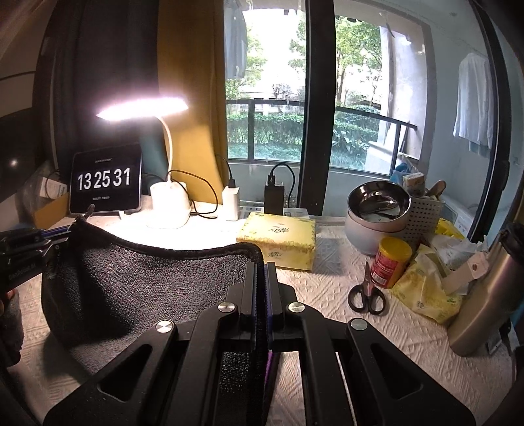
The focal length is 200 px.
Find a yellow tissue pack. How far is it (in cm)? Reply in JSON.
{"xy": [284, 240], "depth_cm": 29.7}
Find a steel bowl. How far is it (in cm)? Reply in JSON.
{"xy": [383, 194], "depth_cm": 33.1}
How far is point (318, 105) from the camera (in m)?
0.44
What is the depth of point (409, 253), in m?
0.24
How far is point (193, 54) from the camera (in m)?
0.28
